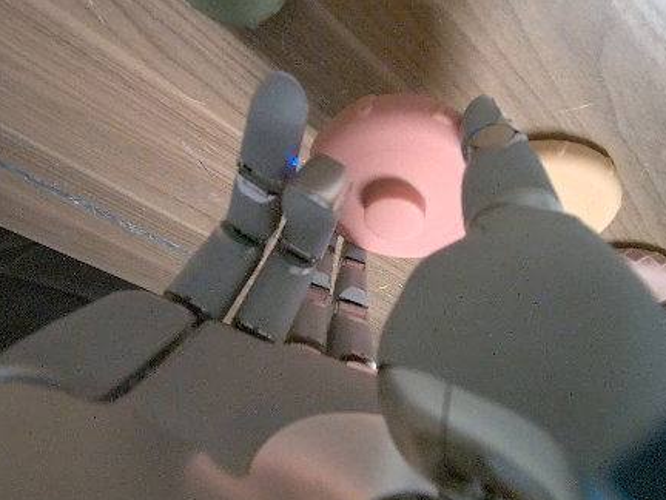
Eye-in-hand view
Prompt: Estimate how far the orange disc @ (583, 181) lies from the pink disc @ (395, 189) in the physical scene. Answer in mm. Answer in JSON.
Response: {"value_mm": 126}

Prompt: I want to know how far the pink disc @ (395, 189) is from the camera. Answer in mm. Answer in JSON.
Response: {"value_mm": 129}

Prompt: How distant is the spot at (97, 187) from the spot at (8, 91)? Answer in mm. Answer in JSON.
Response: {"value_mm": 104}

